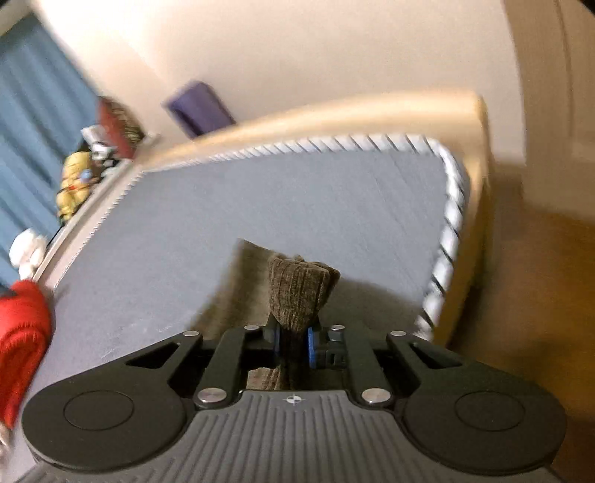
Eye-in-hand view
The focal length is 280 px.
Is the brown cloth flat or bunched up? Bunched up at the gripper
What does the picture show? A black gripper holds a bunched-up brown knitted cloth over a grey padded surface with a striped edge and a wooden frame, with soft toys and a blue curtain in the background.
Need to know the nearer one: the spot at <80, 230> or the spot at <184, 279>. the spot at <184, 279>
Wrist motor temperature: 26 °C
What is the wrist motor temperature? 26 °C
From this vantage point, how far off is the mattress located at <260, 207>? about 538 mm
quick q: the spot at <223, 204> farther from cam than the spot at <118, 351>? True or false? true
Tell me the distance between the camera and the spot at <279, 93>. about 1020 mm
